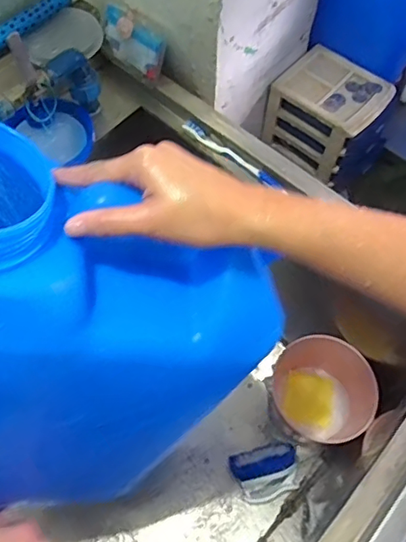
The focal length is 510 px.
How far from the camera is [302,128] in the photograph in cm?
88.3

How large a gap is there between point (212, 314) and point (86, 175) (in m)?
0.138

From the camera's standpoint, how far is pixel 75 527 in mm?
863

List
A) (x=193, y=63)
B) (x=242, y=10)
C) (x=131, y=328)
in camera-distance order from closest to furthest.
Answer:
(x=131, y=328)
(x=242, y=10)
(x=193, y=63)

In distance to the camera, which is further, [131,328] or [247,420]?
[247,420]

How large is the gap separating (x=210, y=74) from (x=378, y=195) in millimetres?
415

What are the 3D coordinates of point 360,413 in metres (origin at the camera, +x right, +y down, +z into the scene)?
(0.252, 0.225, 0.861)

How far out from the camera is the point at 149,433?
495 millimetres

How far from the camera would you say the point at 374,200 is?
0.941 m

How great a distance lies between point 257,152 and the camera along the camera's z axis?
67.6cm

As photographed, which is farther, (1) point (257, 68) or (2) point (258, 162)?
(1) point (257, 68)

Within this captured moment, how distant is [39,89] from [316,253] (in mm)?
442

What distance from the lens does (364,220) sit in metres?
0.338

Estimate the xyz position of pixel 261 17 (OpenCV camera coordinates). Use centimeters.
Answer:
(8.2, -35.2, 68.8)

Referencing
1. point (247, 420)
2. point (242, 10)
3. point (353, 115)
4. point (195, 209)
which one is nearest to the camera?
point (195, 209)

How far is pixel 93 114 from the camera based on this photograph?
2.390 ft

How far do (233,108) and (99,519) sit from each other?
693 mm

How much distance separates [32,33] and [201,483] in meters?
0.759

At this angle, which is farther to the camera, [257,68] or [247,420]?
[247,420]

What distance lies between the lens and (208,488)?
0.909 meters

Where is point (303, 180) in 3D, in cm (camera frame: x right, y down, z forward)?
(12.6, -11.5, 64.5)

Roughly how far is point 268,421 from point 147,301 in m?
0.653

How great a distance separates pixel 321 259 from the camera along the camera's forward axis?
33.9 cm
